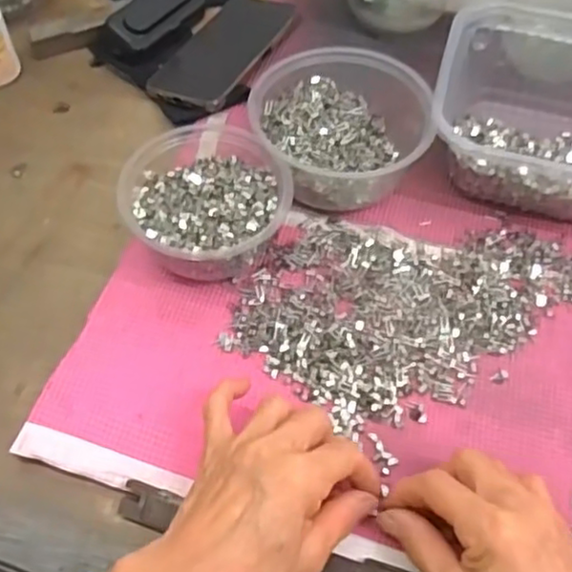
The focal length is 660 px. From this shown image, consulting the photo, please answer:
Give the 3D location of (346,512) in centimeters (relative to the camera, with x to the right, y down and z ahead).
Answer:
(3.2, 12.0, 35.4)

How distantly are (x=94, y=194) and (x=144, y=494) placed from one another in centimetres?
24.8

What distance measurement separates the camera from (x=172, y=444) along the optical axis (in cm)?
40.6

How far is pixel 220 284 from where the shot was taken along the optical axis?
46.5 centimetres

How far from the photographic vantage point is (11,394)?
1.414ft

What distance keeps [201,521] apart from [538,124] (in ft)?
1.413

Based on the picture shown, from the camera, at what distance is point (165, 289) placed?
0.461 meters

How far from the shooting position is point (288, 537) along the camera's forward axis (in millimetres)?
315

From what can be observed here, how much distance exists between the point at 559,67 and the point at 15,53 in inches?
19.54

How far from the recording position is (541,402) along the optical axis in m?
0.428

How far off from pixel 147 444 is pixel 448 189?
0.960 ft

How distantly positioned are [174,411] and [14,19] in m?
0.442

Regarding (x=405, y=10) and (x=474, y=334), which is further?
(x=405, y=10)

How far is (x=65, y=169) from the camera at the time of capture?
0.537m

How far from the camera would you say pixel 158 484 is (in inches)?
15.31

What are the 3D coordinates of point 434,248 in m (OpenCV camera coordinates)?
(0.109, -0.028, 0.489)

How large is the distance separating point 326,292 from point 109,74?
309mm

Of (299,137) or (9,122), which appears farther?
(9,122)

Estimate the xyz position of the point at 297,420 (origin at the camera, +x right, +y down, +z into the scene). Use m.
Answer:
(0.006, 0.075, 0.368)

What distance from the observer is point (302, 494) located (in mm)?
320

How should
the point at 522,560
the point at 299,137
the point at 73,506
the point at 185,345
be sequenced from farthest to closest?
1. the point at 299,137
2. the point at 185,345
3. the point at 73,506
4. the point at 522,560

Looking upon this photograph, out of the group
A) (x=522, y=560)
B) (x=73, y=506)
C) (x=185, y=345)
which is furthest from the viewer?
(x=185, y=345)

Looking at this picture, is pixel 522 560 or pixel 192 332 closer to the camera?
pixel 522 560
